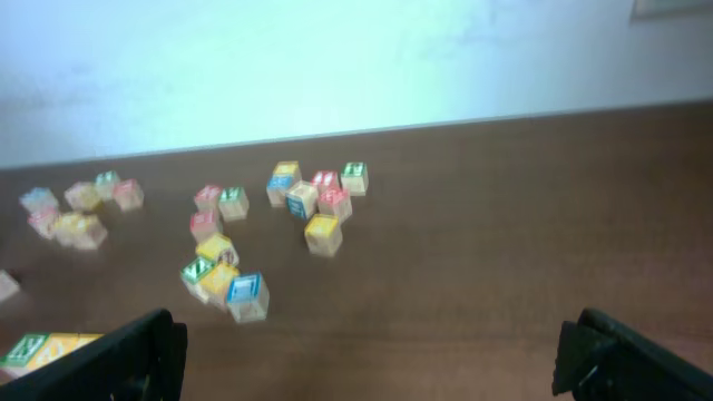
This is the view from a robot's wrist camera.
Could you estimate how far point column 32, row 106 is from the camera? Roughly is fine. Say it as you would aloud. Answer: Sixty-seven centimetres.
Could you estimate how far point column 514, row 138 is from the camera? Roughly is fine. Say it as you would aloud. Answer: Fifty-five centimetres.
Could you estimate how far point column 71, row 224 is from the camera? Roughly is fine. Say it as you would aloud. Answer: Forty-nine centimetres.
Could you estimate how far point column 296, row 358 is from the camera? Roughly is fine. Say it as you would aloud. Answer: Thirty-one centimetres.
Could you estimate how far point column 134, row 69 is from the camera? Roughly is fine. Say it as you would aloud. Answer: Sixty-one centimetres.
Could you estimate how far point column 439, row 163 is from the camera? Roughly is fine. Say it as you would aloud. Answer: Fifty-two centimetres.
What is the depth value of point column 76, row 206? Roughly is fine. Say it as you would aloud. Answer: Fifty-seven centimetres.
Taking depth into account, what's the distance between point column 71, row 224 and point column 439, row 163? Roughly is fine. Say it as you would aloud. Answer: Fifty-two centimetres.
